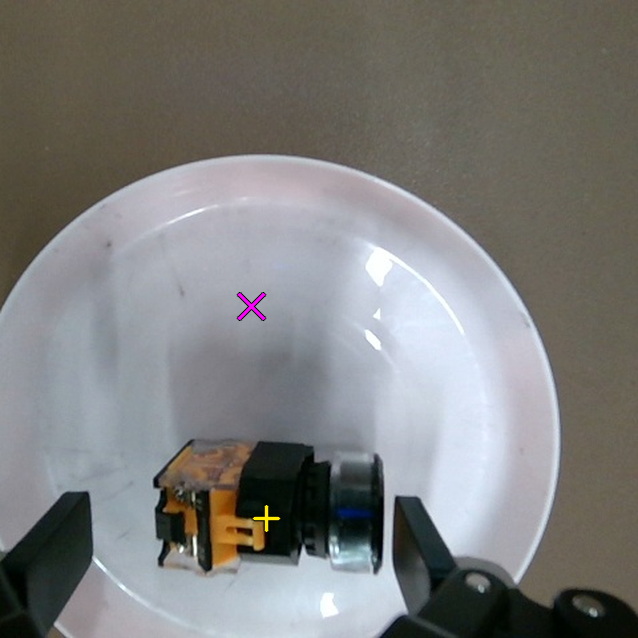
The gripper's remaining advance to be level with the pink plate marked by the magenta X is 1.5 cm.
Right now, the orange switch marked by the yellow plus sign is 1.9 cm from the gripper tips.
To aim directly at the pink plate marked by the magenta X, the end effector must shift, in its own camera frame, up.
